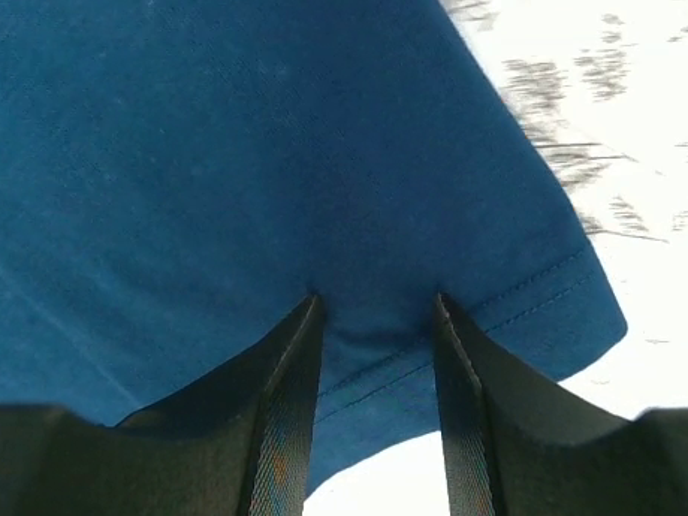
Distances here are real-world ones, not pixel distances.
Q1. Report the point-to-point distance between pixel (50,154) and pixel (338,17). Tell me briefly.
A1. Estimated: 72 mm.

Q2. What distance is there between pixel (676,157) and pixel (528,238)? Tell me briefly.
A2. Just about 38 mm.

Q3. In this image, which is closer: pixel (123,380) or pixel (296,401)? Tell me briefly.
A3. Should be pixel (296,401).

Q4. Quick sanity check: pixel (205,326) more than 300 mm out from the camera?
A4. No.

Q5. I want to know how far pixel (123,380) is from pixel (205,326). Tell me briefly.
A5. Straight line: 33 mm.

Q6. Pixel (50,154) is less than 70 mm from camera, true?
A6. No.

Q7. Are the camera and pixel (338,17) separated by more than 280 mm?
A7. No.

